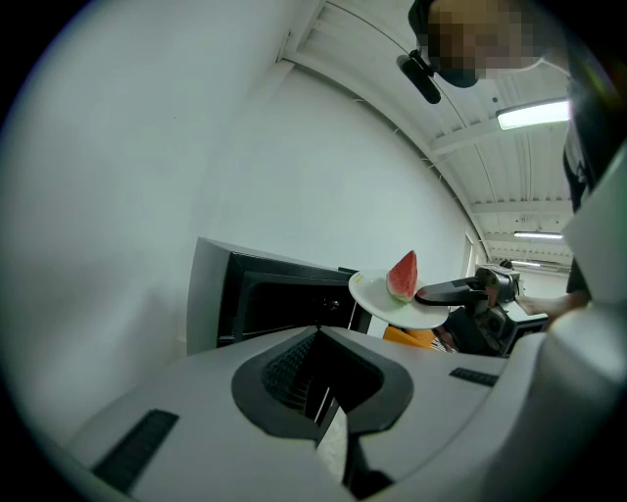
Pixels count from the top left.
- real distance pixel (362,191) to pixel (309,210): 0.567 m.
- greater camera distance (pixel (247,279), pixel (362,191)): Pixel (362,191).
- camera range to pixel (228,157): 0.792 m.
